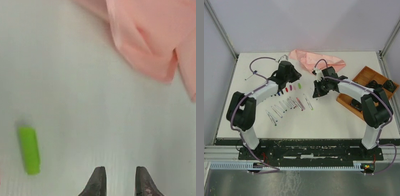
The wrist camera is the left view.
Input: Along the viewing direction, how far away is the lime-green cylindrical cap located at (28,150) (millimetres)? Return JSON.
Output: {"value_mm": 239}
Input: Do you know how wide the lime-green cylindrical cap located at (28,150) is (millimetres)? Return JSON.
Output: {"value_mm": 15}
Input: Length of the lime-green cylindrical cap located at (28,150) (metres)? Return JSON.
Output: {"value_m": 0.04}
